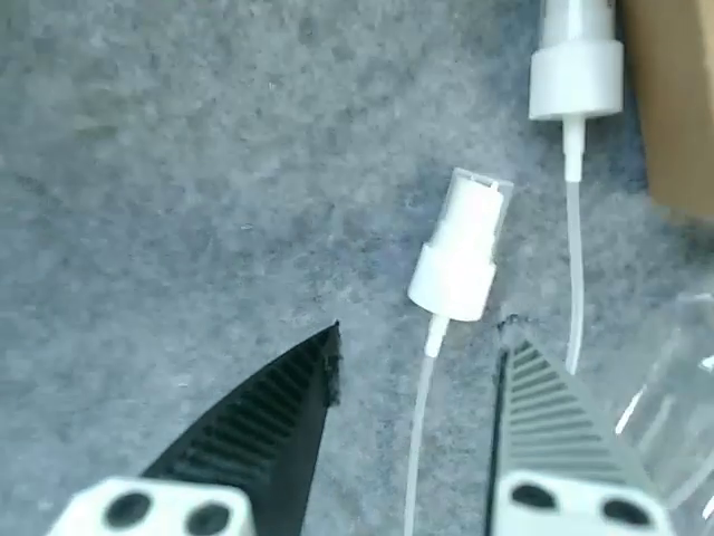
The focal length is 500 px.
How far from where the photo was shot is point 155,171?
0.165 meters

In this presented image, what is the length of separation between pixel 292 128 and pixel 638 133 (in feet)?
0.330

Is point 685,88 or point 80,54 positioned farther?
point 80,54

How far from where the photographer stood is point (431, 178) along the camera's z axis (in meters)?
0.154

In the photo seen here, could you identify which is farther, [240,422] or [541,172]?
[541,172]

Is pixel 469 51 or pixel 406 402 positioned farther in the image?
pixel 406 402

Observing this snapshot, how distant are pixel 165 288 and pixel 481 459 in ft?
0.414

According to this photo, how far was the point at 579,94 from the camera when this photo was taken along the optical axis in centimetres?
12.5

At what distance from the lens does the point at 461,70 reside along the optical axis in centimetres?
14.5

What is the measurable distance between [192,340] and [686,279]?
6.40 inches

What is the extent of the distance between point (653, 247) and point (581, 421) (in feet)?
0.278

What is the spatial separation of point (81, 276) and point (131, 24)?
0.283ft

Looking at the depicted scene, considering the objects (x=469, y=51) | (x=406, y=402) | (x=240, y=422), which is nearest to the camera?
(x=240, y=422)

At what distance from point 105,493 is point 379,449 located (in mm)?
121

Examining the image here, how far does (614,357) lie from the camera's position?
0.533 feet

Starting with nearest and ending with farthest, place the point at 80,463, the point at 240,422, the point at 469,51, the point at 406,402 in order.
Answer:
the point at 240,422 → the point at 469,51 → the point at 406,402 → the point at 80,463

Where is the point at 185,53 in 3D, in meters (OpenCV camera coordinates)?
(-0.052, -0.065, 0.154)

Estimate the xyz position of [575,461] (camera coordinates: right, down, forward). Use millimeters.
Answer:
(35, 31, 82)

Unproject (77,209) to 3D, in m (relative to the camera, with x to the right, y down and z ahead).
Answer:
(-0.095, -0.020, 0.172)

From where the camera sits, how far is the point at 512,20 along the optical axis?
140mm

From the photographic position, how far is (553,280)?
15.8 cm

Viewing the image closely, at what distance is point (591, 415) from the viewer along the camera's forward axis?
0.302 feet

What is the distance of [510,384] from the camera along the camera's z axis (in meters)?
0.104
